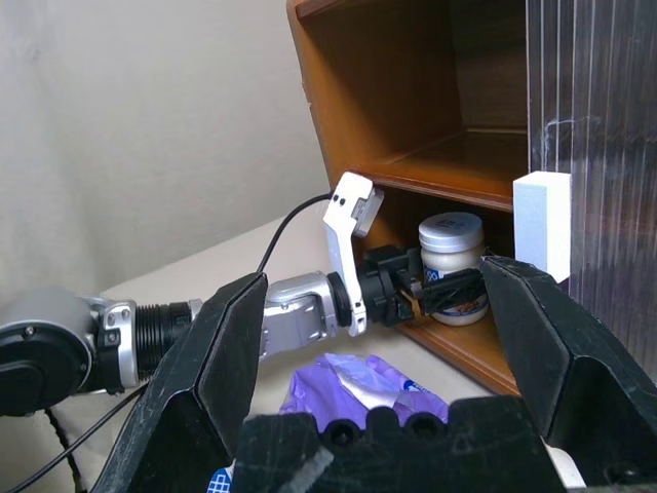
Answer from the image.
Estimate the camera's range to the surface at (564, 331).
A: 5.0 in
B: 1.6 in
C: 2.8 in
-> C: 2.8 in
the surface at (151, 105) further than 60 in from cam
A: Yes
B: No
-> B: No
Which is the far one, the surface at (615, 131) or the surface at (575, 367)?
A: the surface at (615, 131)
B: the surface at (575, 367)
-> A: the surface at (615, 131)
